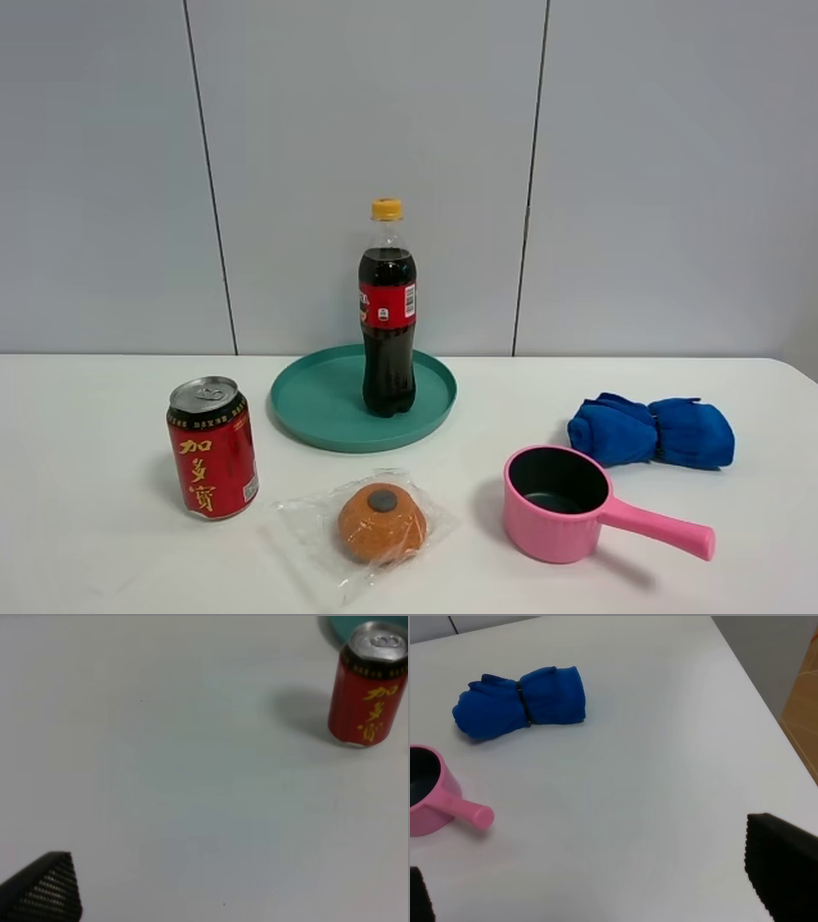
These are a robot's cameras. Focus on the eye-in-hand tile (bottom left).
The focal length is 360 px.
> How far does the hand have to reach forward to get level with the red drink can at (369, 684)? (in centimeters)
approx. 25.1 centimetres
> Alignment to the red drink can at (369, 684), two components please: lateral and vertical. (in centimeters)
12.6 centimetres to the right, 0.2 centimetres up
